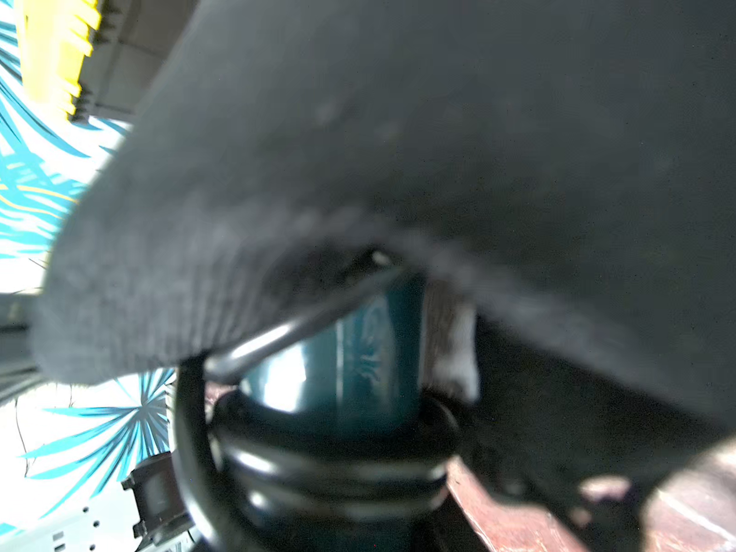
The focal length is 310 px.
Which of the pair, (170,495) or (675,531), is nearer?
(675,531)

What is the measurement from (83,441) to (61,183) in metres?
0.46

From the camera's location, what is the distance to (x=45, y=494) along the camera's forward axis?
0.50 m

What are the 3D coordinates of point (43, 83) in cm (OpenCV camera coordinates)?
(-47.4, -26.3, 40.1)

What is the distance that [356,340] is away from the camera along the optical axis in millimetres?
63

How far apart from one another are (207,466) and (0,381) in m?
0.05

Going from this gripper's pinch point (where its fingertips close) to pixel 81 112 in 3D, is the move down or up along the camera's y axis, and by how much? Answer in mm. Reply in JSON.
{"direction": "up", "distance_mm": 300}

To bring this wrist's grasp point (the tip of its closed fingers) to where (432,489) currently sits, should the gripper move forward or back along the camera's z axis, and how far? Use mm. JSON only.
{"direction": "back", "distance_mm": 26}

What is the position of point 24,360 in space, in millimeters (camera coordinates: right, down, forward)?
(-68, 16, 54)

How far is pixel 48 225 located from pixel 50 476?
1.383 ft

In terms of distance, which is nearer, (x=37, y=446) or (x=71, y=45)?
(x=71, y=45)

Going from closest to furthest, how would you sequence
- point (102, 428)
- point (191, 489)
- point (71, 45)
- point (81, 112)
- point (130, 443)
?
point (191, 489) → point (71, 45) → point (81, 112) → point (102, 428) → point (130, 443)

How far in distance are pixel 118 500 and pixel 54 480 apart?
14.47 inches

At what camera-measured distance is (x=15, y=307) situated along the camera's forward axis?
53 mm

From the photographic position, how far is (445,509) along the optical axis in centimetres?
7.2

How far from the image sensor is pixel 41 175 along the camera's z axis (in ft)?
1.64

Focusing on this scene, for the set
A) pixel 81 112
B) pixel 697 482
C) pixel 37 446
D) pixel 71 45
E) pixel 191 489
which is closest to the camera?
pixel 191 489

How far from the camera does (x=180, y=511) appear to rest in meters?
0.35

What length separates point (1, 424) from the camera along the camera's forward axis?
0.45 meters

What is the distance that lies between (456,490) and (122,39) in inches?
21.37

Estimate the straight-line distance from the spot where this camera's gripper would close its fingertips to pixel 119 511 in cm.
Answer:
38.9

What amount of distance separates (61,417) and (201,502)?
0.73 m

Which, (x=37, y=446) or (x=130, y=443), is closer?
(x=37, y=446)

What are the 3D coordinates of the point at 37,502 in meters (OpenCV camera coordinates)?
(-0.579, 0.370, 0.490)

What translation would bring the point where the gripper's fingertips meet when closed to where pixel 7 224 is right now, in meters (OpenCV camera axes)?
(-0.605, -0.131, 0.369)

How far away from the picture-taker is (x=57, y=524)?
27.9cm

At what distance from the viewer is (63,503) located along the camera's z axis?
0.52 metres
